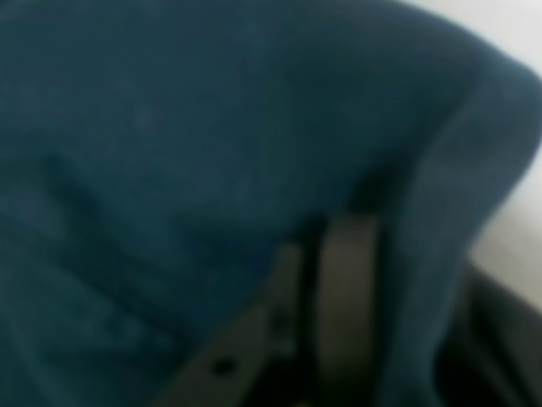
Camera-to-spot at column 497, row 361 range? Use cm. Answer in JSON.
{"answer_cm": 8.5}
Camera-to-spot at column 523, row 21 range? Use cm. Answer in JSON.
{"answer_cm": 14.1}
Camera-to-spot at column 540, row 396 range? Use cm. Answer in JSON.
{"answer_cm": 7.3}
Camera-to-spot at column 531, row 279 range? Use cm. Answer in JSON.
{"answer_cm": 13.2}
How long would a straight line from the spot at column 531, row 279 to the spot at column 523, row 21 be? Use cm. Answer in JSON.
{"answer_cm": 5.3}
